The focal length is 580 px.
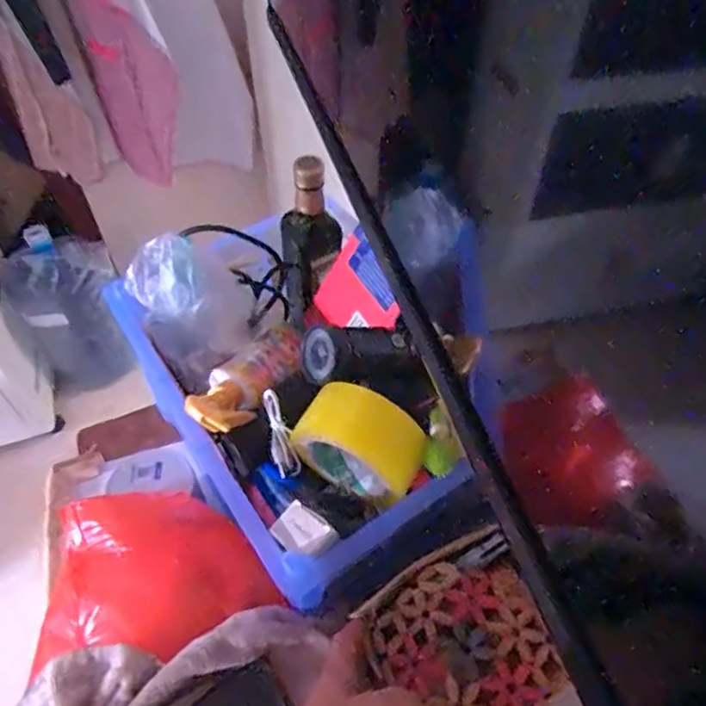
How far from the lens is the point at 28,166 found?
1351 millimetres

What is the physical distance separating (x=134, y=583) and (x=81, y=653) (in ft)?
0.23

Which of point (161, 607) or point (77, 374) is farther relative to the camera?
point (77, 374)

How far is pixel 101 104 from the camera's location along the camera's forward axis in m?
1.31

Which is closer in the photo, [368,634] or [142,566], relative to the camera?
[368,634]

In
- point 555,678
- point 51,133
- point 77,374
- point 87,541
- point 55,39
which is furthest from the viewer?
point 77,374

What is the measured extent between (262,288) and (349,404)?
24.8 centimetres

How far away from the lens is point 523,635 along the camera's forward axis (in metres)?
0.43

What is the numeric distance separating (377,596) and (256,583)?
0.402 feet

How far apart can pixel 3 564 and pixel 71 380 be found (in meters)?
0.52

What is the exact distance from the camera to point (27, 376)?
5.426 ft

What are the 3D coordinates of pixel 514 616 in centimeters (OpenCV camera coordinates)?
(12.4, 20.1, 44.1)

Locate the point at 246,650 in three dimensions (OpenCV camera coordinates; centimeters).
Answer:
(-8.1, 22.7, 43.9)

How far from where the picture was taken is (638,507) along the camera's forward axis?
1.615ft

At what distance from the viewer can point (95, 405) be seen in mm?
1653

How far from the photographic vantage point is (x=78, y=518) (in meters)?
0.50

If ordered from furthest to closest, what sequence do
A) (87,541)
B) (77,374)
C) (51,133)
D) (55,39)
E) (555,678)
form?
(77,374), (51,133), (55,39), (87,541), (555,678)

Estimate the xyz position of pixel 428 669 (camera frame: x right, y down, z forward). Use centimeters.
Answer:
(5.4, 22.9, 41.6)

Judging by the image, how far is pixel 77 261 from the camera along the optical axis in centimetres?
149.7

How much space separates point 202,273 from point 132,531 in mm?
253

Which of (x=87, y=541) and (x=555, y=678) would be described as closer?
(x=555, y=678)

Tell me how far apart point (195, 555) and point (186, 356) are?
0.21 m

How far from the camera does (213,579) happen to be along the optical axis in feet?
1.69
